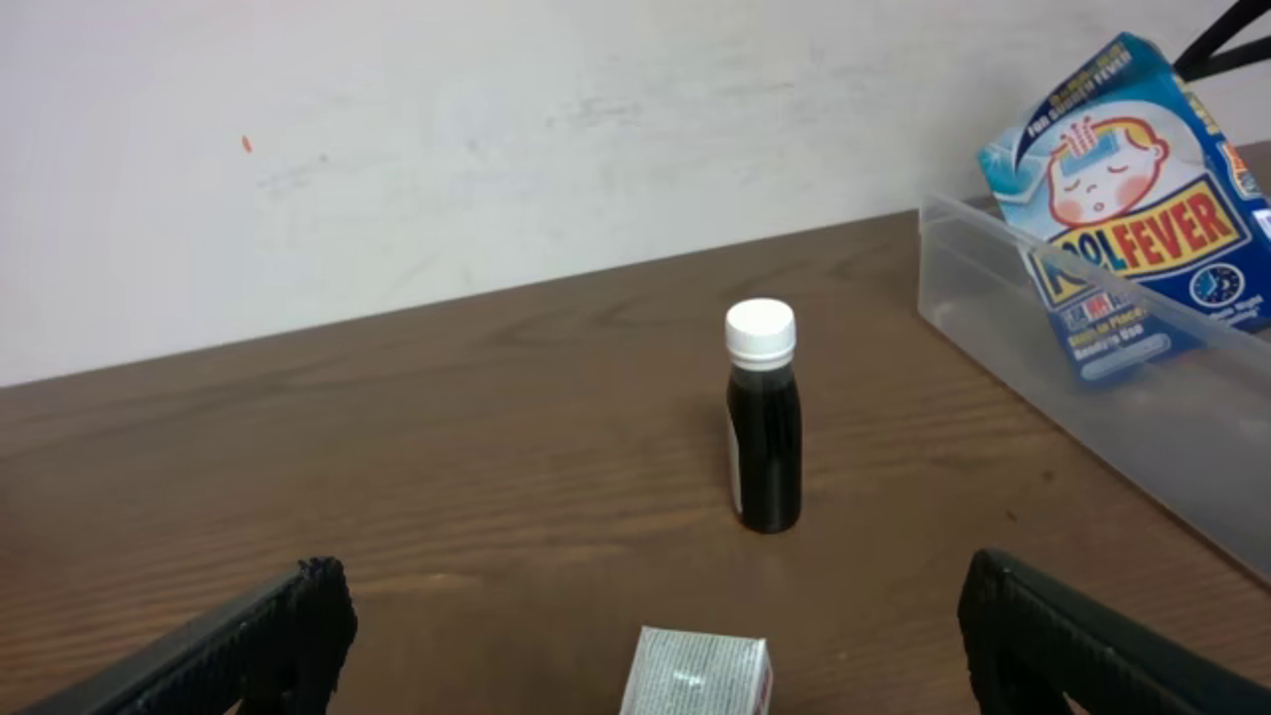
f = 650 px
gripper aperture needed for the white cap? Reply in plain English. Answer: The real width of the white cap is roughly 3.0 centimeters.
